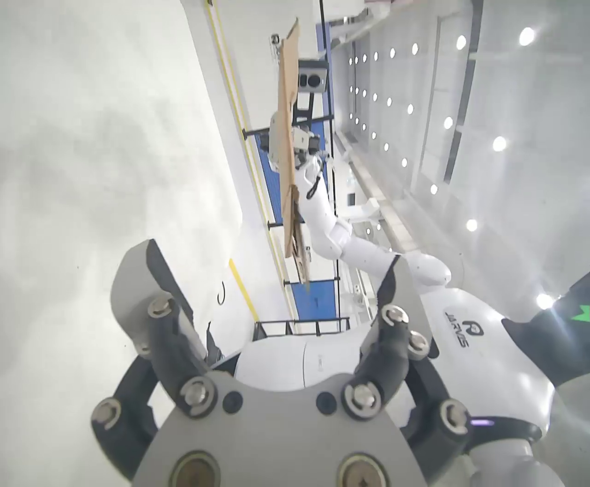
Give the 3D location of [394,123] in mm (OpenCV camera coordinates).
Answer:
(3006, -3315, 5733)

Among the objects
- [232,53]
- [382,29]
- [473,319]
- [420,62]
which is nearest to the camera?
[473,319]

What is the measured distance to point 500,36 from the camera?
293.4 centimetres

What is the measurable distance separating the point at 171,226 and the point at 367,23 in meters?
6.761

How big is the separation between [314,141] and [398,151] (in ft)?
22.246

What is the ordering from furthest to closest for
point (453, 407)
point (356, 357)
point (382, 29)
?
point (382, 29) > point (356, 357) > point (453, 407)

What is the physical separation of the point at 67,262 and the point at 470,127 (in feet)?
18.643

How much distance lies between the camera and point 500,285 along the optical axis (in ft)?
12.376

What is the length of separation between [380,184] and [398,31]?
141.72 inches

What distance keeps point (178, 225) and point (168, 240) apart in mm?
42

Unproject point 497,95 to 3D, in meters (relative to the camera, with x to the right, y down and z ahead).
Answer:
(3.542, -2.499, 3.263)

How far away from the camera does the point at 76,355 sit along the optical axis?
20.7 centimetres

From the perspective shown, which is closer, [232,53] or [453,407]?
[453,407]

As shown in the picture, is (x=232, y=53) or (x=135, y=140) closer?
(x=135, y=140)

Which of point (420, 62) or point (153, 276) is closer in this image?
point (153, 276)

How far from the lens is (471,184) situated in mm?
4067

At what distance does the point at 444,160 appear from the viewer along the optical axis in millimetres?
4568

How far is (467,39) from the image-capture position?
343.4 centimetres

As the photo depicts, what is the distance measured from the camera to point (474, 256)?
13.879 ft

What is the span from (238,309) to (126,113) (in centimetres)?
209.2

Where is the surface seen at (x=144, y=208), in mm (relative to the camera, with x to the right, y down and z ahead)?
(-206, -59, 327)

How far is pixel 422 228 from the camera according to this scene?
528.5 cm

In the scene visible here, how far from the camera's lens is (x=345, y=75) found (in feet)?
19.373
